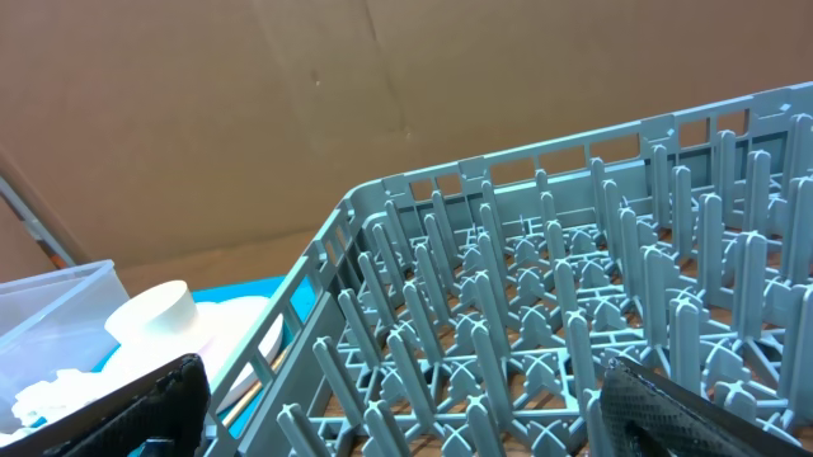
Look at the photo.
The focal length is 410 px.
How much further along its pointing direction must the tool tip go to reach the level of the grey dish rack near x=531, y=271 (cm)? -> 24.6
How far do I need to slide sideways to line up with the grey dish rack (cm)? Use signs: + is right. -> +11.3
